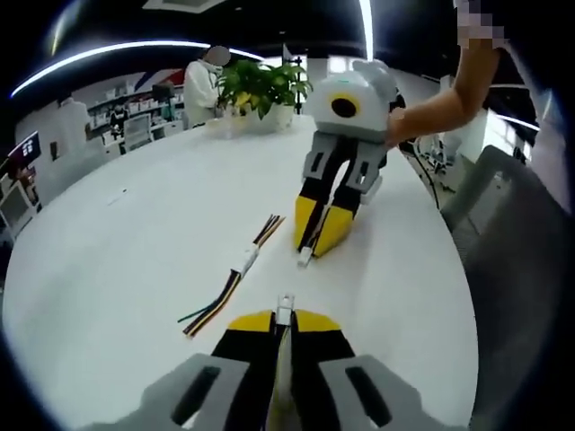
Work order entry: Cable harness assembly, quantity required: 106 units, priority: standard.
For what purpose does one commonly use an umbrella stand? An umbrella stand is used to store umbrellas upright, often near an entrance.
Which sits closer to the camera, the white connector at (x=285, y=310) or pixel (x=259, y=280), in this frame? white connector at (x=285, y=310)
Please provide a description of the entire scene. A white table in a bright indoor workspace holds a short bundle of multicoloured wires with a white connector. Two grippers with yellow-tipped black fingers each hold a small white piece, and a person's arm reaches towards the farther gripper. Green foliage, chairs and a person in light clothing are visible in the background.
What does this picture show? The picture shows two yellow-tipped grippers holding small white pieces over a white table, beside a bundle of coloured wires.
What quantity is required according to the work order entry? The required quantity is 106 units.
